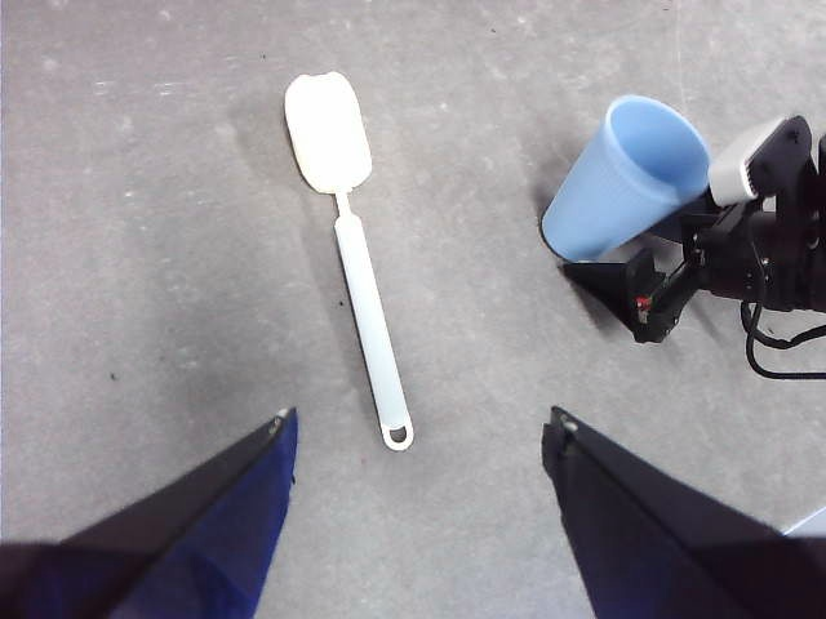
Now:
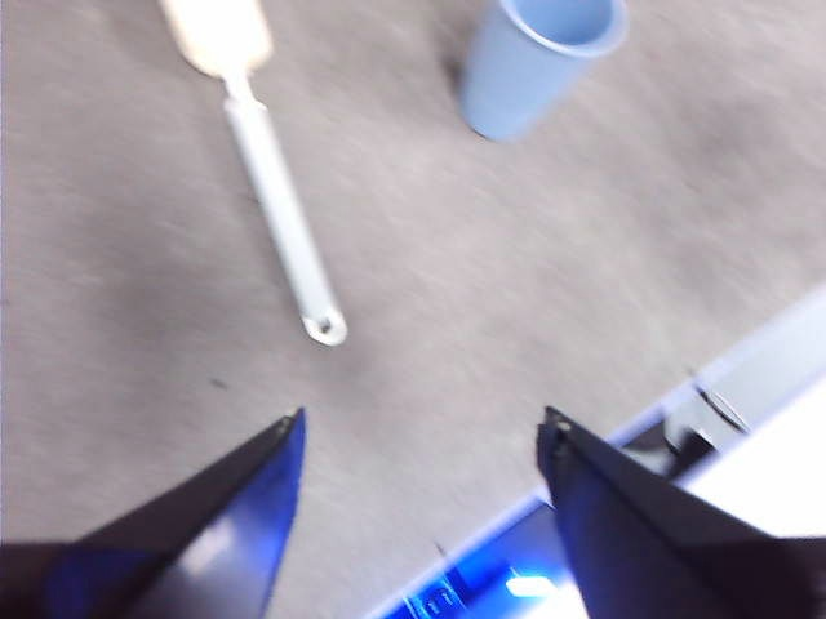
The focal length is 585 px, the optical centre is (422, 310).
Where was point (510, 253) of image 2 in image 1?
[582, 379]
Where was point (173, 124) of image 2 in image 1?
[282, 230]
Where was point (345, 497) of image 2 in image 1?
[401, 615]
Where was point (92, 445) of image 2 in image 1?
hidden
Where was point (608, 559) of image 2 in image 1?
on the gripper
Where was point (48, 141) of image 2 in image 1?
[172, 236]
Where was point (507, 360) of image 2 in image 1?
hidden
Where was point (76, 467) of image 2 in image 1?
hidden
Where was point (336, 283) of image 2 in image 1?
[412, 391]
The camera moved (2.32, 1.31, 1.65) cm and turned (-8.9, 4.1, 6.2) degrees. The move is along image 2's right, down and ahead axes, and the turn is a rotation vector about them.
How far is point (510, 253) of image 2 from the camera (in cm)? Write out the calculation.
Match in image 1: (582, 379)
Lens distortion: small
Corrected for the turn = (582, 379) rotated by (8.9, -4.1, -6.2) degrees = (539, 272)
Disparity in x = 539 - 510 = 29 px
Pixels from centre = 539 - 422 = 117 px
Depth = (focal length × move right - pixels from centre × move ahead) / disparity = (585 × 2.32 - 117 × 1.65) / 29 = (1357.2 - 193.05) / 29 = 1164.15 / 29 = 40.1 cm
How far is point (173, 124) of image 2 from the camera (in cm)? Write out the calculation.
Match in image 1: (282, 230)
Lens distortion: small
Corrected for the turn = (282, 230) rotated by (8.9, -4.1, -6.2) degrees = (218, 151)
Disparity in x = 218 - 173 = 45 px
Pixels from centre = 218 - 422 = -204 px
Depth = (focal length × move right - pixels from centre × move ahead) / disparity = (585 × 2.32 - (-204) × 1.65) / 45 = (1357.2 - (-336.6)) / 45 = 1693.8 / 45 = 37.6 cm
